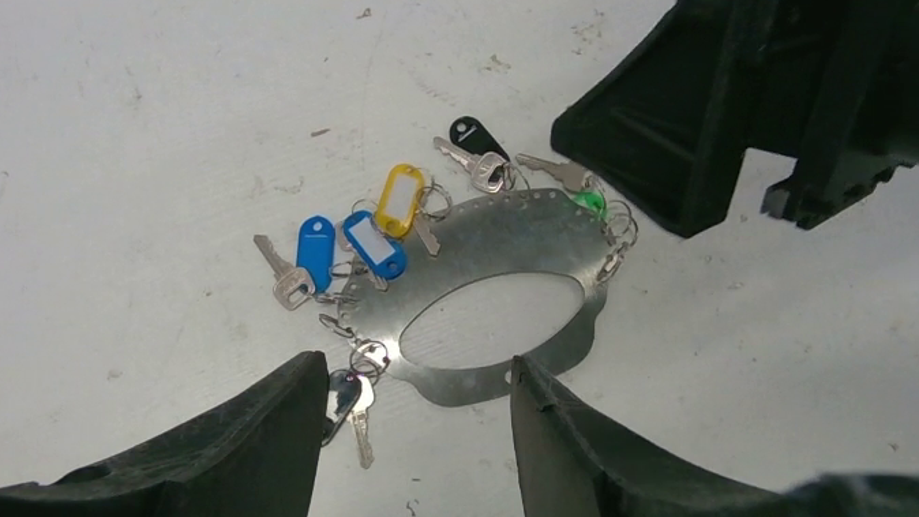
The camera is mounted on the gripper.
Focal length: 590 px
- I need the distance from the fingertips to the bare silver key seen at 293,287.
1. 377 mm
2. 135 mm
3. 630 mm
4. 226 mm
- 4.
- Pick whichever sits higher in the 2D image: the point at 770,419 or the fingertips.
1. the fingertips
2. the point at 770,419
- 1.
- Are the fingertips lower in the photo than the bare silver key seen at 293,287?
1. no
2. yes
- 2.
